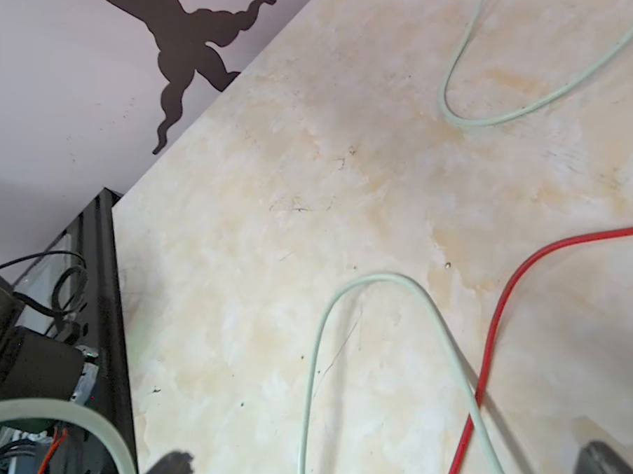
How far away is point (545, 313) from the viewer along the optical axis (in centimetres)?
20.8

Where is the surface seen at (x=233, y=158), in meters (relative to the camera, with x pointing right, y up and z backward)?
(-0.080, 0.075, -0.487)

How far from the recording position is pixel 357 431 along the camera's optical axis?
0.245 m

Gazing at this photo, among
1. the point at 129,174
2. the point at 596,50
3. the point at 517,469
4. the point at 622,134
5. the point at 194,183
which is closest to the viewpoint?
the point at 517,469

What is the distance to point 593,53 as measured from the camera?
0.260m

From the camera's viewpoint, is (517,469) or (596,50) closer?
(517,469)

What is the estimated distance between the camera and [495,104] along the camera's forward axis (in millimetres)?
293

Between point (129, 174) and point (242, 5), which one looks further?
point (129, 174)

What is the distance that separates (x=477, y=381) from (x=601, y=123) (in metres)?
0.146

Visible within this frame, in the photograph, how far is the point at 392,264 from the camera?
284mm

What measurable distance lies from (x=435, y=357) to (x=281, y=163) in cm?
24.0

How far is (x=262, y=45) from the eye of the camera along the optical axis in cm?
66.0

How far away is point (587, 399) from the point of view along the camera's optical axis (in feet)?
0.596

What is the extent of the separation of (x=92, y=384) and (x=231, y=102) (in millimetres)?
309

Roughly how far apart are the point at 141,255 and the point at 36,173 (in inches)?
9.52

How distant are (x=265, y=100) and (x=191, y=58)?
0.188 metres

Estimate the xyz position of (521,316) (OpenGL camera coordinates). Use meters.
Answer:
(0.098, -0.035, -0.216)

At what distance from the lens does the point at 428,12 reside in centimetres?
39.9

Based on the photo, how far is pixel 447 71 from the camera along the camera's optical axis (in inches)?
13.34

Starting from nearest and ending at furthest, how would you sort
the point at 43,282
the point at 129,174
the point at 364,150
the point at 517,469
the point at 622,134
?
the point at 517,469, the point at 622,134, the point at 364,150, the point at 43,282, the point at 129,174

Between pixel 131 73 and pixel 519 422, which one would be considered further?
pixel 131 73

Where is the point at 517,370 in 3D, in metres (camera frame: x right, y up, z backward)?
(0.091, -0.056, -0.205)

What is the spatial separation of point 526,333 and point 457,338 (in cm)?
3.5
